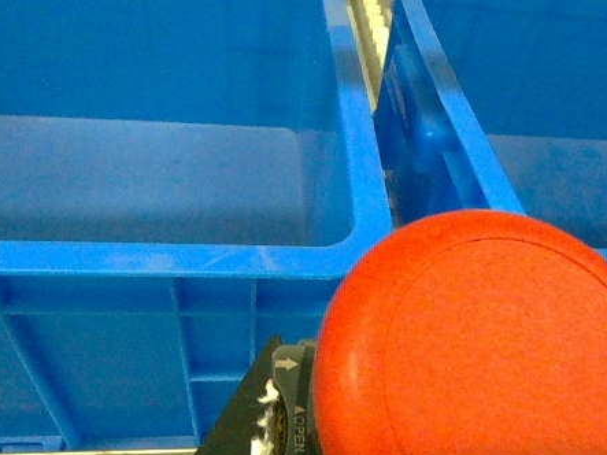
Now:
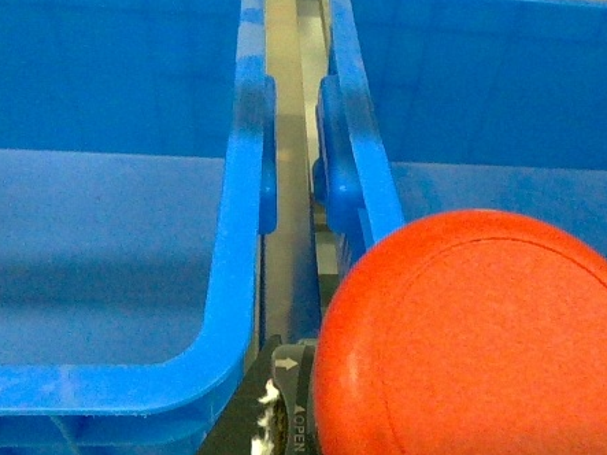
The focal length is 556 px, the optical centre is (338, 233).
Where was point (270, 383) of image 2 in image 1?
on the gripper
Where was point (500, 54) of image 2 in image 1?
[540, 31]
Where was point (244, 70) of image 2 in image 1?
[336, 37]
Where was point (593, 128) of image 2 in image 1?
out of view
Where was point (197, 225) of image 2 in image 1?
[268, 185]
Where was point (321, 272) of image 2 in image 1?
hidden
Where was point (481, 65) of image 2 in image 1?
[522, 41]
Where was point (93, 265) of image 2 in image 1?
[179, 219]
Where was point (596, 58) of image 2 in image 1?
out of view
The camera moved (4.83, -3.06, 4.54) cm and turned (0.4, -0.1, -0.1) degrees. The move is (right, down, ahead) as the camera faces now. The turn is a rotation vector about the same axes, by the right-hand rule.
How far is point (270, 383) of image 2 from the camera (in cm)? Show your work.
Match in image 1: it moves with the camera, so can't triangulate
Depth by eye ≈ 8.0 cm
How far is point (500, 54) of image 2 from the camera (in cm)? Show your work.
Match in image 1: (540, 31)
Lens distortion: small
With the camera's turn undone = (540, 31) rotated by (-0.4, 0.1, 0.1) degrees = (541, 36)
Disparity in x = 541 − 500 = 41 px
Pixels from centre = 541 − 338 = 203 px
Depth = (focal length × move right − pixels from centre × move ahead) ÷ disparity = (556 × 4.83 − 203 × 4.54) ÷ 41 = (2685.48 − 921.62) ÷ 41 = 1763.86 ÷ 41 = 43.0 cm
